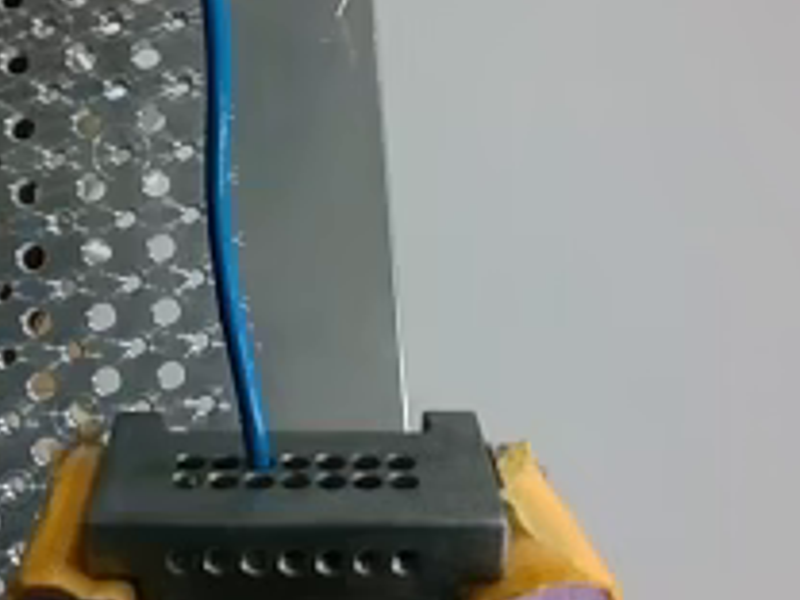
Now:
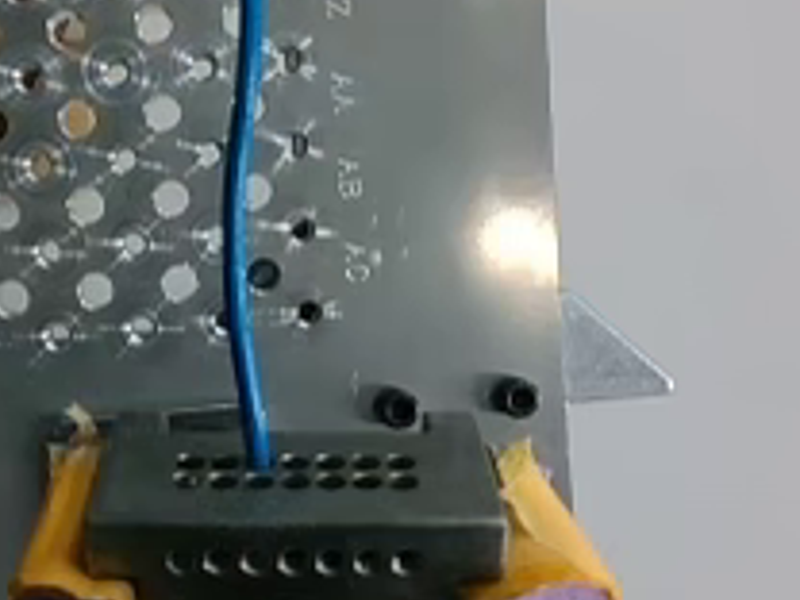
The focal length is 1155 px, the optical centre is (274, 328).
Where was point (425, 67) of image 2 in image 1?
[311, 409]
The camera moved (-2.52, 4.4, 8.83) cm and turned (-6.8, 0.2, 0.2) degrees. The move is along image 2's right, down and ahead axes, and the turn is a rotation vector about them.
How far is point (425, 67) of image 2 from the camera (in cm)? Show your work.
Same point in image 1: (311, 409)
Lens distortion: small
Without the rotation = (311, 409) rotated by (6.8, -0.2, -0.2) degrees = (307, 272)
Shift in y = 272 - 67 = 205 px
Pixels from centre = 272 - 328 = -56 px
Depth = (focal length · move down - pixels from centre · move ahead) / shift = (1155 · 4.4 - (-56) · 8.83) / 205 = (5082 - (-494.48)) / 205 = 5576.48 / 205 = 27.2 cm
